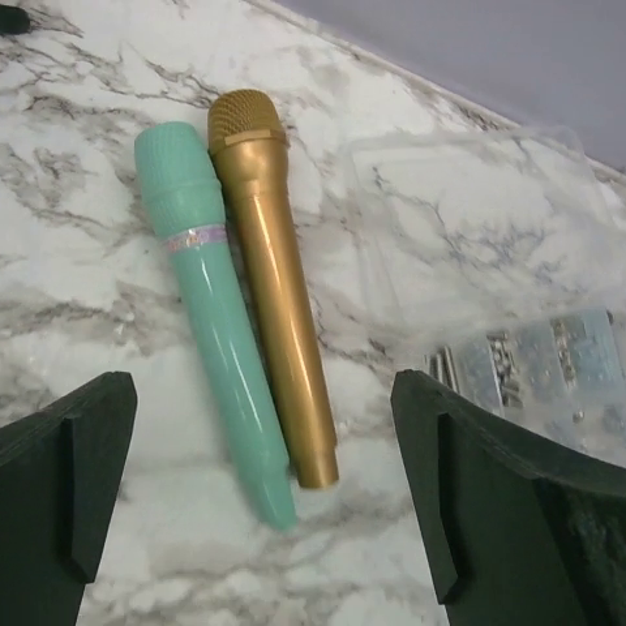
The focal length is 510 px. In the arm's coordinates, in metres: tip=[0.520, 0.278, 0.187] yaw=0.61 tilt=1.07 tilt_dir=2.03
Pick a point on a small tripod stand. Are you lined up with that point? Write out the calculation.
Small tripod stand: at (3, 20)
Where the gripper would land, going straight down: (199, 396)
Gap right in the image ≈ -0.118 m
Gap up in the image ≈ 0.210 m
Image right, in the arm's axes = (cos(yaw), sin(yaw)) = (cos(0.61), sin(0.61)) = (0.820, 0.573)
Image up, in the arm's axes = (-sin(yaw), cos(yaw)) = (-0.573, 0.820)
Move = gap right * image right + gap up * image up = -0.118 * (0.820, 0.573) + 0.210 * (-0.573, 0.820) = (-0.217, 0.105) m
Goal = tip + move = (0.520, 0.278) + (-0.217, 0.105) = (0.303, 0.383) m
Distance to move = sqrt((-0.217)^2 + 0.105^2) = 0.241 m
Lined up (within 0.02 m)? 0.241 >= 0.02, so no
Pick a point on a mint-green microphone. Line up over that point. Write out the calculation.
Mint-green microphone: at (178, 179)
Where the gripper would land, going straight down: (199, 396)
Gap right in the image ≈ -0.019 m
Gap up in the image ≈ 0.114 m
Image right, in the arm's axes = (cos(yaw), sin(yaw)) = (cos(0.61), sin(0.61)) = (0.820, 0.573)
Image up, in the arm's axes = (-sin(yaw), cos(yaw)) = (-0.573, 0.820)
Move = gap right * image right + gap up * image up = -0.019 * (0.820, 0.573) + 0.114 * (-0.573, 0.820) = (-0.081, 0.083) m
Goal = tip + move = (0.520, 0.278) + (-0.081, 0.083) = (0.439, 0.361) m
Distance to move = sqrt((-0.081)^2 + 0.083^2) = 0.116 m
Lined up before moving (within 0.02 m)? 0.116 >= 0.02, so no
